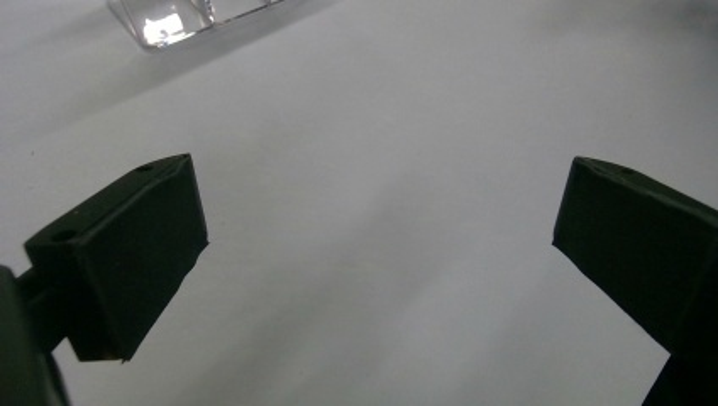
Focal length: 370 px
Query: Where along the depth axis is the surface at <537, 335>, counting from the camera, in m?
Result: 0.160 metres.
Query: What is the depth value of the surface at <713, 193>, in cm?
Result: 21.3 centimetres.
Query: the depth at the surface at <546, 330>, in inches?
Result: 6.4 inches.
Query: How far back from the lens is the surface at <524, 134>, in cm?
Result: 21.7 centimetres.
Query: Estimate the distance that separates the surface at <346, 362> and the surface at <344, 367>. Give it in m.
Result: 0.002 metres.
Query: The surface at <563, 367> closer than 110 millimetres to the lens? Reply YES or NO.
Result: NO.
